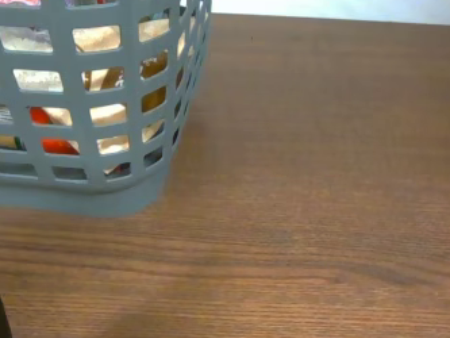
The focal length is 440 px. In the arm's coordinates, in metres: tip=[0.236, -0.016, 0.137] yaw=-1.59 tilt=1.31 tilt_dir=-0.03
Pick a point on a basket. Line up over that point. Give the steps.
Basket: pixel (16, 139)
Where the gripper would land: below the picture
Gap right in the picture ≈ -0.133 m
Gap up in the picture ≈ 0.160 m
Picture right, in the arm's axes = (cos(yaw), sin(yaw)) = (cos(-1.59), sin(-1.59)) = (-0.019, -1.000)
Picture up, in the arm's axes = (-sin(yaw), cos(yaw)) = (1.000, -0.019)
Move = gap right × picture right + gap up × picture up = -0.133 × (-0.019, -1.000) + 0.160 × (1.000, -0.019) = (0.163, 0.130) m
New position = tip + move = (0.236, -0.016) + (0.163, 0.130) = (0.399, 0.114) m
Length of the move = √(0.163² + 0.130²) = 0.208 m
Already lined up (within 0.02 m)? 0.208 ≥ 0.02, so no
